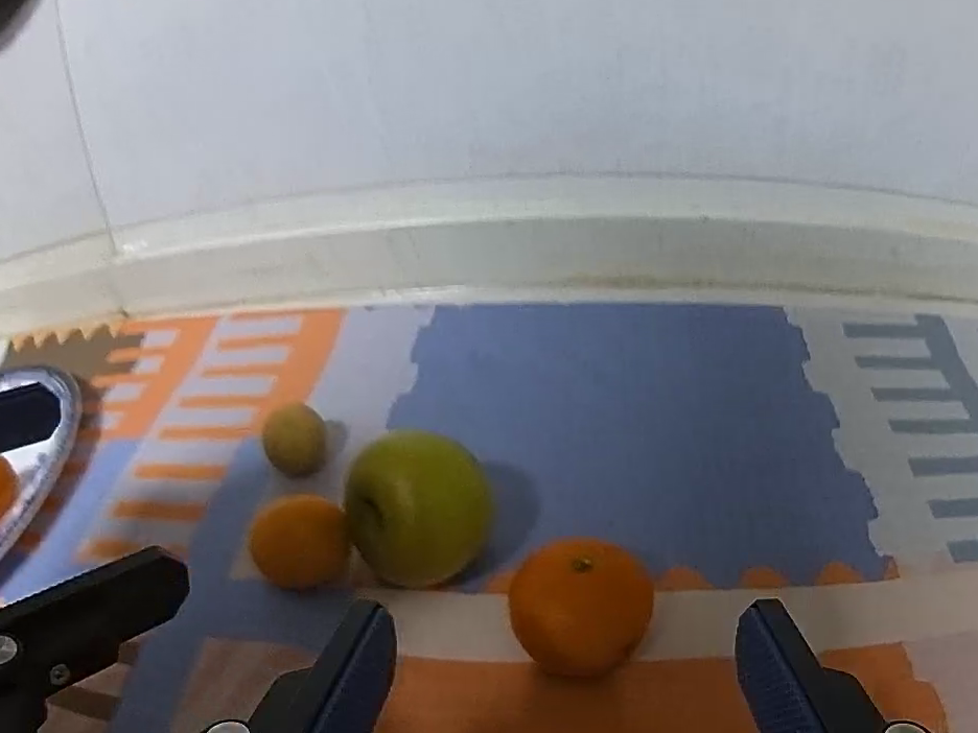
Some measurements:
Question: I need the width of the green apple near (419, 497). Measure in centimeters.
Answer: 4.6

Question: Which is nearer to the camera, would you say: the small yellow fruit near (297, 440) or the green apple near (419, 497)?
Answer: green apple

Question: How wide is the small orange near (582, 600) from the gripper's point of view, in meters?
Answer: 0.039

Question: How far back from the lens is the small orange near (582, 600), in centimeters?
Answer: 16.6

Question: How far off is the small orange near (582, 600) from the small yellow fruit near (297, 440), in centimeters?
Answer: 13.7

